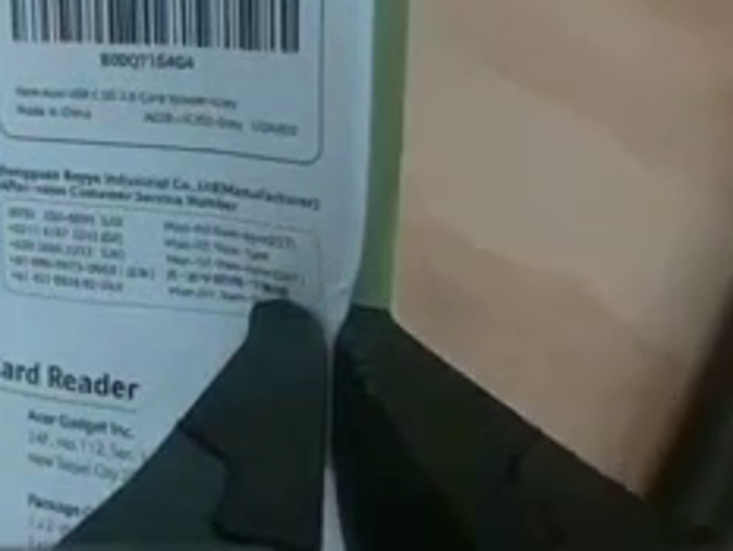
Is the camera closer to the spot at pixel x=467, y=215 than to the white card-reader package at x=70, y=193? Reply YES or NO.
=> NO
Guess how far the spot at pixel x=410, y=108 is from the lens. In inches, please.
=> 10.7 in
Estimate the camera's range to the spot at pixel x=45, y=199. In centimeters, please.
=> 10.7 cm
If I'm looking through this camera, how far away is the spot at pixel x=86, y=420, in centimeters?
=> 11.1 cm
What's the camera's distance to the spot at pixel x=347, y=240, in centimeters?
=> 10.3 cm
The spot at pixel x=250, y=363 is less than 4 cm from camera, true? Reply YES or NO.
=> NO
